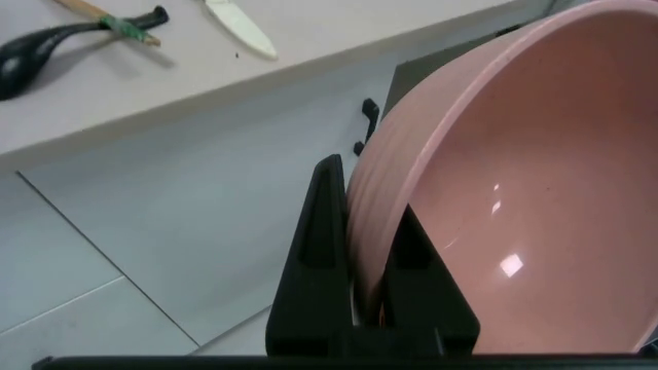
Q: As seen in the photo, which lies farther from the camera: the spot at [249, 106] or the spot at [414, 309]?
A: The spot at [249, 106].
Q: What depth would a depth sensor at the camera report for the spot at [176, 204]? Use centimeters.
A: 37.5cm.
Q: Taking depth into account, what's the distance between the spot at [168, 177] and the spot at [176, 204]? Use centimeters.
A: 4.6cm.
Q: What depth would a depth sensor at the camera report for the spot at [28, 95]? Use centimeters.
A: 26.0cm.
